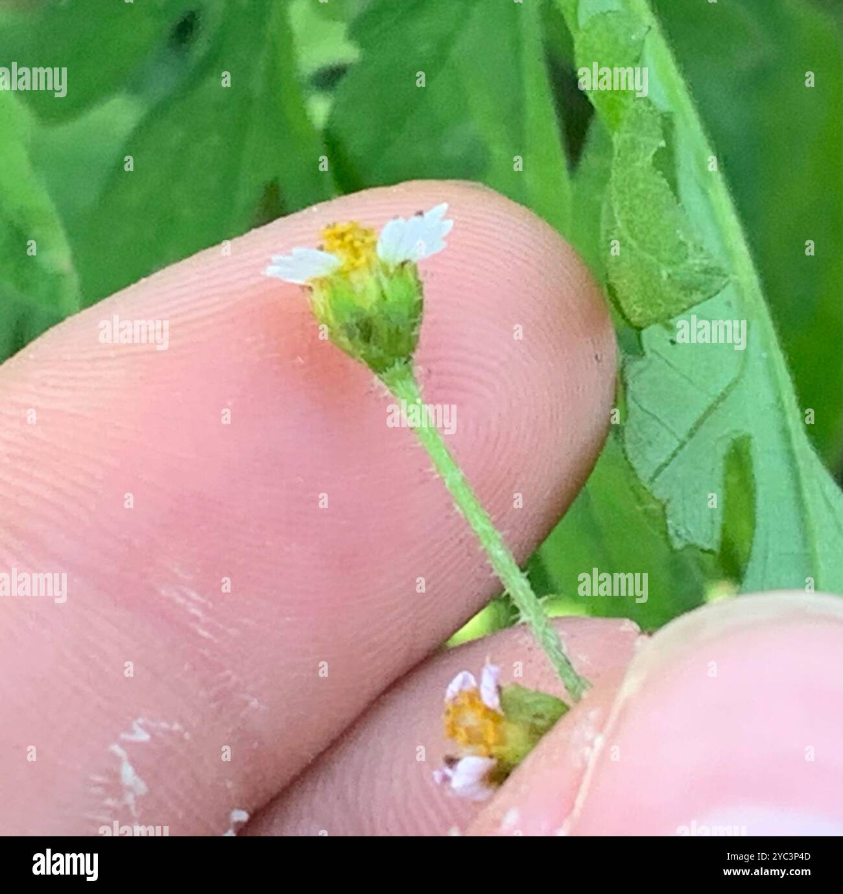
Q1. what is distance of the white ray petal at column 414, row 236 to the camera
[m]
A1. 0.07

